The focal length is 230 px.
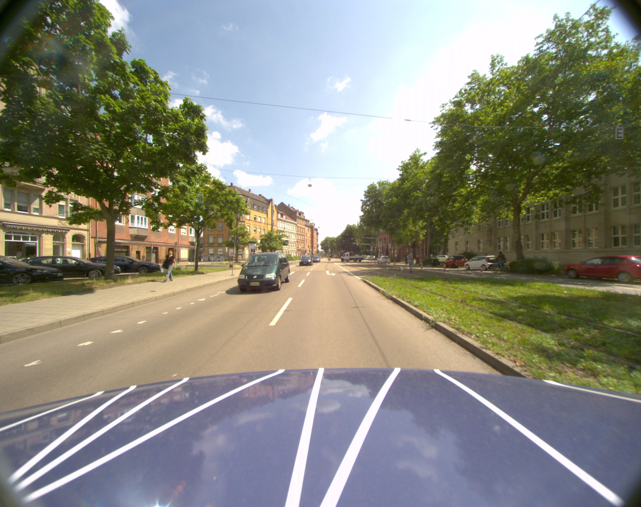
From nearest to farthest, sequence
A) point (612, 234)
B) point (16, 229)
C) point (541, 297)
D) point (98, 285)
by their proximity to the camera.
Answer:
point (541, 297), point (98, 285), point (16, 229), point (612, 234)

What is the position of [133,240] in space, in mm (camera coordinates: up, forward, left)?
(2132, 30457, 25520)

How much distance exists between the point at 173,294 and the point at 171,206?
694 centimetres

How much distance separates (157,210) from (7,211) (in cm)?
1750

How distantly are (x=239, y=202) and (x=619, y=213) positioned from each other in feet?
107

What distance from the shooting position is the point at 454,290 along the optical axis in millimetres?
9564

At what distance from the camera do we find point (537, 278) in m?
15.2

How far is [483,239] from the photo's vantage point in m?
36.9

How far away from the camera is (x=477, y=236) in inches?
1499

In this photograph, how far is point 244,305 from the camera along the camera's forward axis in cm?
780

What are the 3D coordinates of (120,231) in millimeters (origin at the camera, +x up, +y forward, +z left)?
(3082, 28587, 25572)

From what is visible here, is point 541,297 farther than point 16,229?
No

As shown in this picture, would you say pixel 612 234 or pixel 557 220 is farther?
pixel 557 220

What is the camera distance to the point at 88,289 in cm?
928

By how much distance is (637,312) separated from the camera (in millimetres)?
5730

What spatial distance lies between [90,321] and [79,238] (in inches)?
1101

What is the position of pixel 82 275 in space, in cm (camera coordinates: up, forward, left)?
(-114, 1291, 1374)

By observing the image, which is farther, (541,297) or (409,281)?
(409,281)

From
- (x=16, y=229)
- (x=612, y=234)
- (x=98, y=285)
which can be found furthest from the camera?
(x=612, y=234)

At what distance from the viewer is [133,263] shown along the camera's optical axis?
53.5 ft

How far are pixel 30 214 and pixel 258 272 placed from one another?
26261 mm

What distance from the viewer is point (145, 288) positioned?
10.5 meters

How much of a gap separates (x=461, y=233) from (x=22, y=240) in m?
59.8
